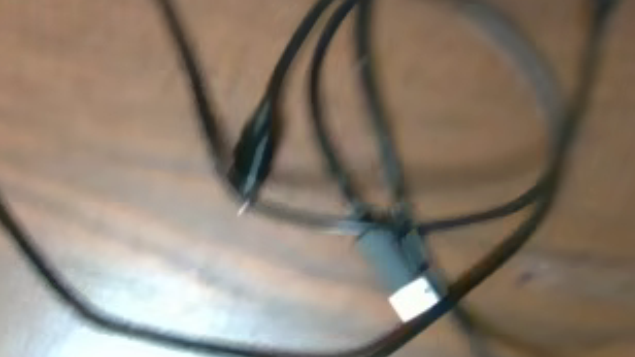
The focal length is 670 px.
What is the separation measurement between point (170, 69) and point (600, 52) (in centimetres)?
16.8

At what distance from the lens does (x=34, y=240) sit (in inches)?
11.40

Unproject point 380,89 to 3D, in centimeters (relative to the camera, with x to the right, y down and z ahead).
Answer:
(2.4, -3.4, 27.2)

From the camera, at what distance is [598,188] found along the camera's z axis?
10.62 inches

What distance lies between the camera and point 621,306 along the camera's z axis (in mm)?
273

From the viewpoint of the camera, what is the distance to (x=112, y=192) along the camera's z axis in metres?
0.285

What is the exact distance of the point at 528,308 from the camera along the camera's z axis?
276mm

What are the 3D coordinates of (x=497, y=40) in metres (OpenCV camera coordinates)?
(0.068, -0.052, 0.268)

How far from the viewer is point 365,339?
28.2 cm

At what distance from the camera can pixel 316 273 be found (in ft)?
0.922

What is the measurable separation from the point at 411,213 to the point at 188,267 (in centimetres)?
9.7

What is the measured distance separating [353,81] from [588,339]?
141mm

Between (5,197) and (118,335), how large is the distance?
8.0 cm

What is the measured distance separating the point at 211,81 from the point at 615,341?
19.5 centimetres

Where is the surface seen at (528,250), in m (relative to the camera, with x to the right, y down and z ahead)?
(0.084, 0.029, 0.274)

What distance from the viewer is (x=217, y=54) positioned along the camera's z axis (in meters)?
0.276

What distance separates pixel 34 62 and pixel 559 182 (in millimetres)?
222

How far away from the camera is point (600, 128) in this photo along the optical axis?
0.268 m
